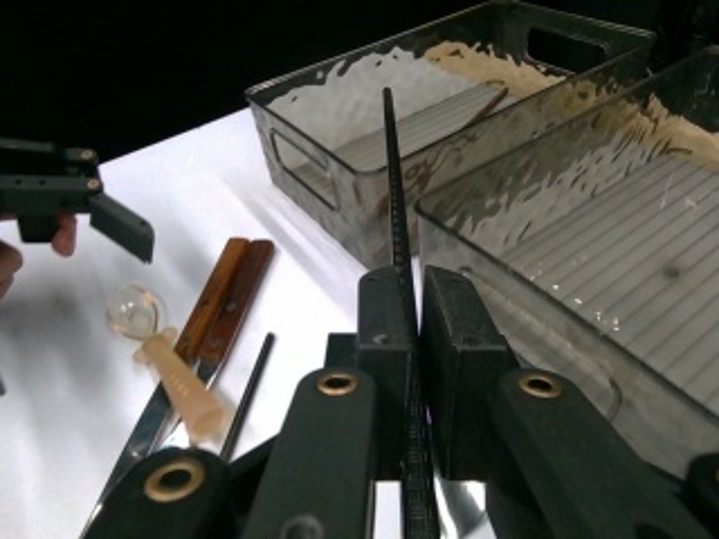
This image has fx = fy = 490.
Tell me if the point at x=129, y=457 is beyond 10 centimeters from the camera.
Yes.

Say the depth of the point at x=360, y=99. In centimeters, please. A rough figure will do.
41 centimeters from the camera.

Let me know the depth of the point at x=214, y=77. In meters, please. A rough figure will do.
Depth: 0.82 meters.

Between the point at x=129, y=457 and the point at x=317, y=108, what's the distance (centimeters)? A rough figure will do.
28 centimeters or so.

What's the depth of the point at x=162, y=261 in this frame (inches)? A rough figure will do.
It's 14 inches away.

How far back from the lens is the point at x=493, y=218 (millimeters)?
It's 280 millimeters away.

